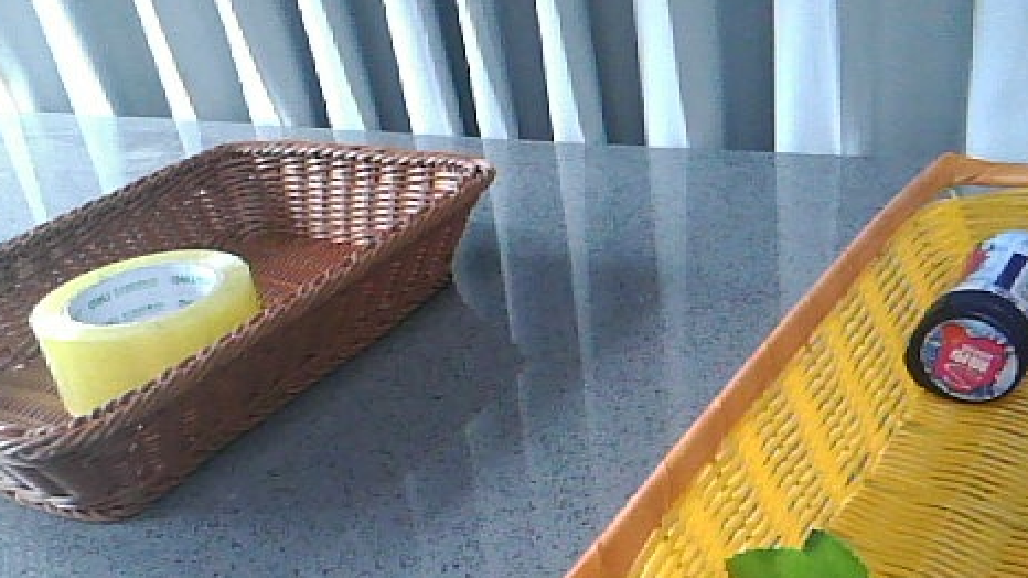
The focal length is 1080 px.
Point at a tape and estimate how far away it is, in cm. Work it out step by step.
Position in the image: (129, 318)
Edge pixels: (47, 362), (246, 262)
Span in pixels = √((246 - 47)² + (362 - 262)²) = 223 px
Physical span ≈ 11.4 cm
Depth = focal length · physical span / span in pixels = 1080 · 11.4 / 223 = 55.2 cm
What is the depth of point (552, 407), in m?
0.550
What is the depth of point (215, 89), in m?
1.123
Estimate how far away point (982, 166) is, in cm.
55.8
